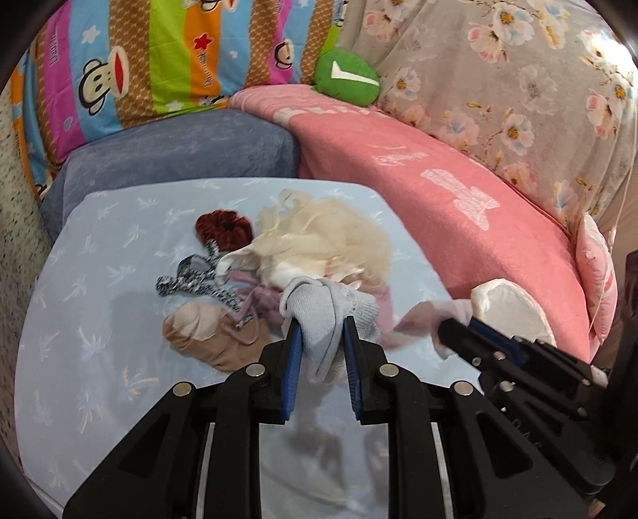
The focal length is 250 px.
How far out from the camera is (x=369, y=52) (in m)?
0.921

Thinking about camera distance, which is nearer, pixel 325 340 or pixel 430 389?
pixel 430 389

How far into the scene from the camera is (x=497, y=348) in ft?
0.351

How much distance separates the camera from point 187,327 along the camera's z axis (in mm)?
192

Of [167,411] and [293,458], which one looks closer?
[167,411]

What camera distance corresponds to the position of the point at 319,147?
0.649 meters

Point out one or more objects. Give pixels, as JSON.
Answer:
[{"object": "bed", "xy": [91, 304]}]

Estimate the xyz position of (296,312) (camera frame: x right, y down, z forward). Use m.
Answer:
(-0.014, 0.025, 0.117)

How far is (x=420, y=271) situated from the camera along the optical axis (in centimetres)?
37.7

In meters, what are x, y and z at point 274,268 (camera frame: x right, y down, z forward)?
(-0.050, 0.007, 0.243)

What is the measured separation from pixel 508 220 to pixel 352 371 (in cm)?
71.1

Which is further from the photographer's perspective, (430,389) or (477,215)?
(477,215)

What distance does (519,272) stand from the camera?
401 mm

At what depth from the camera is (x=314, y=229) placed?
263mm

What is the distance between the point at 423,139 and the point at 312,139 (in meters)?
0.508

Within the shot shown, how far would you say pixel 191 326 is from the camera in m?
0.193

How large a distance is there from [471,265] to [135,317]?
59.3cm

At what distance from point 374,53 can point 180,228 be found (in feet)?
4.190
